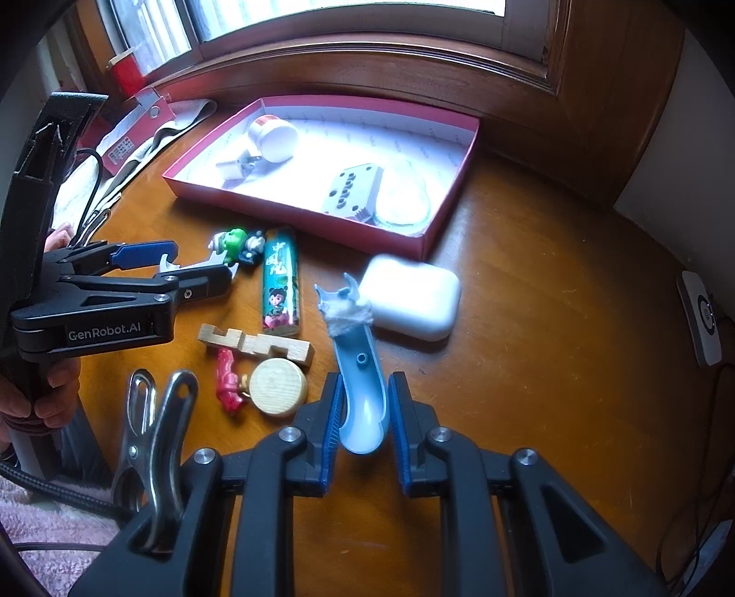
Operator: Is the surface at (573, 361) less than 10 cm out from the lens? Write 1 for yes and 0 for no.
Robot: 0
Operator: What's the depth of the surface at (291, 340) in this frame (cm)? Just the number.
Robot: 14.7
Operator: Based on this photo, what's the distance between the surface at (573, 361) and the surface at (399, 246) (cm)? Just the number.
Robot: 12.8
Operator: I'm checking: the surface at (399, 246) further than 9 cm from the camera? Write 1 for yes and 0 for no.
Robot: 1
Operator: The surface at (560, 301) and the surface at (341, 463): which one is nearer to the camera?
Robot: surface at (341, 463)
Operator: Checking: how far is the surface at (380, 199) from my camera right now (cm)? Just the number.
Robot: 18.5
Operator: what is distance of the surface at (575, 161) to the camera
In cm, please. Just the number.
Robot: 17.3
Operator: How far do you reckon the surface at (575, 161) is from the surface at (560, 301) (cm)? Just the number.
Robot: 13.6
